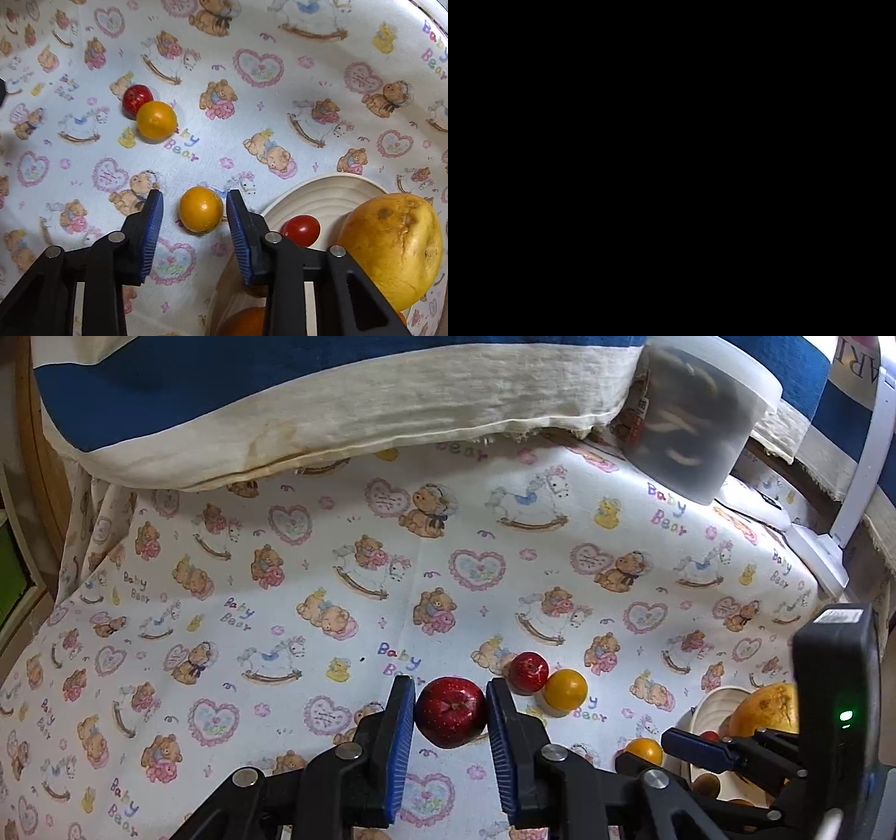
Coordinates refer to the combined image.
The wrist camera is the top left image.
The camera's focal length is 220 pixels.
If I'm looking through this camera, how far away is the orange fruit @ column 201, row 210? 12.3 centimetres
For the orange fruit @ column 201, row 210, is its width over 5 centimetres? no
